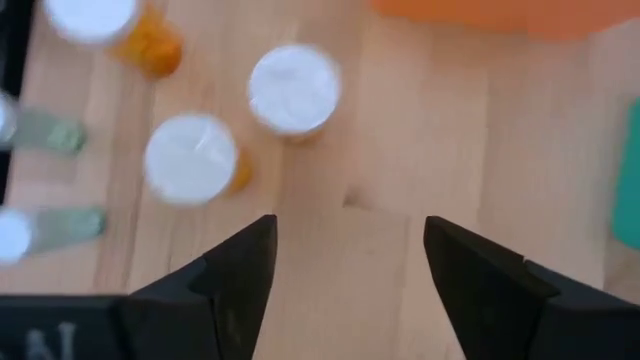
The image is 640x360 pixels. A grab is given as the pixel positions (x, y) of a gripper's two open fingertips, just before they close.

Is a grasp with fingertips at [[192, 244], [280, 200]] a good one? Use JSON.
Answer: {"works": false, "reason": "slips"}

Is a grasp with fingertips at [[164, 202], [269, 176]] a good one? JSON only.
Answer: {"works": true}

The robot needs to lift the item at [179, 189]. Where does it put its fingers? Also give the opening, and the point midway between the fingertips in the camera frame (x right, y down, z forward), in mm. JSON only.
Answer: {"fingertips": [[194, 219], [225, 110]], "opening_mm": 64, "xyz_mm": [-62, -10, 184]}

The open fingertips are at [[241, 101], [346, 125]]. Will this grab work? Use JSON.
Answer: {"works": true}

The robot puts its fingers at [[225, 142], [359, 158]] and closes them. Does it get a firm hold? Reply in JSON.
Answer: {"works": false, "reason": "blocked"}

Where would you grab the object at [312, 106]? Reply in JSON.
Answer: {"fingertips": [[239, 113], [351, 97]]}

